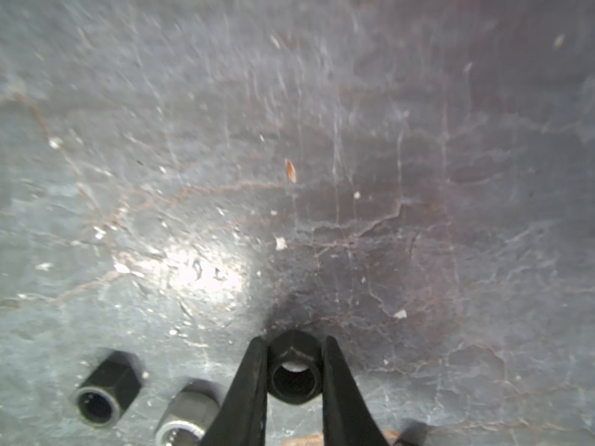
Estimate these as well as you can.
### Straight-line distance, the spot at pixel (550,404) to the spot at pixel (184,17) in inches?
7.5 in

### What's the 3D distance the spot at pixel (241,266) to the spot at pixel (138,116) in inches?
2.4 in

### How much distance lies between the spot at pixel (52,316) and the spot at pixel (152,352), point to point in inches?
1.8 in

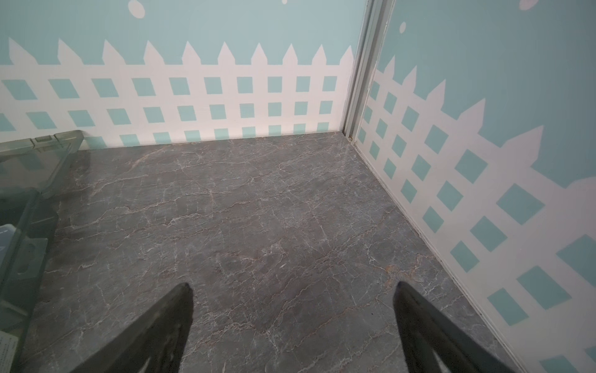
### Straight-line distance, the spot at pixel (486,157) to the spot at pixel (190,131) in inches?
19.5 in

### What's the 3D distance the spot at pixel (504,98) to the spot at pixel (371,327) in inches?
10.3 in

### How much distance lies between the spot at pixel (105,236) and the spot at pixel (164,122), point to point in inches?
9.5 in

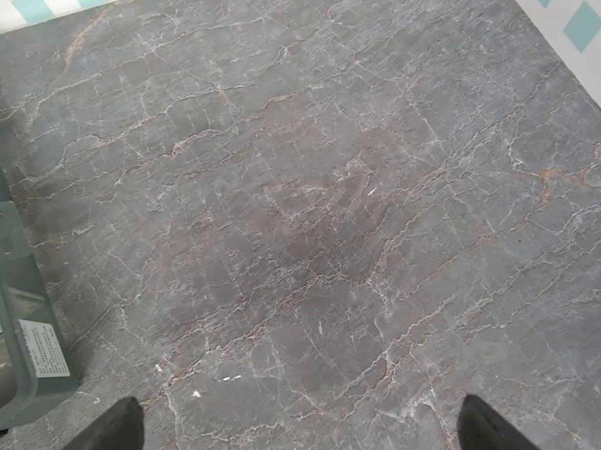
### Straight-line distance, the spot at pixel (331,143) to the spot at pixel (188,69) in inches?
5.8 in

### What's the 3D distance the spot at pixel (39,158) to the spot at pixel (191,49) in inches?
6.2 in

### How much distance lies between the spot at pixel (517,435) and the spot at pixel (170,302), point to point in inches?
8.0 in

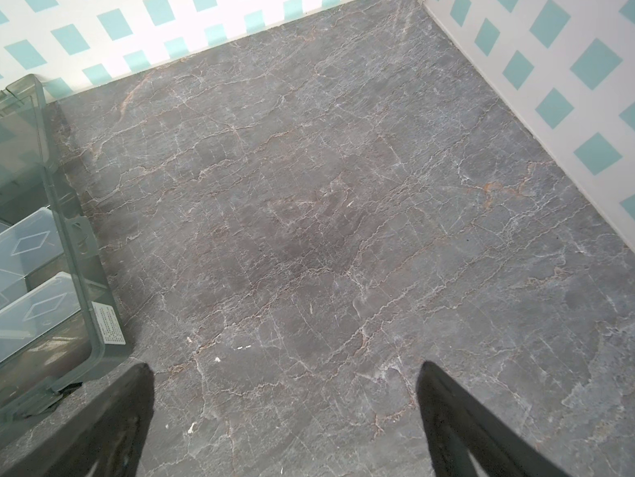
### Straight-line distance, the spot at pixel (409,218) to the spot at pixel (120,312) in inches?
10.9 in

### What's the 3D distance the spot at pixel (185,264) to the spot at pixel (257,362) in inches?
4.2 in

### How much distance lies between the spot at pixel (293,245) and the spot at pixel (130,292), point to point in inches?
6.2 in

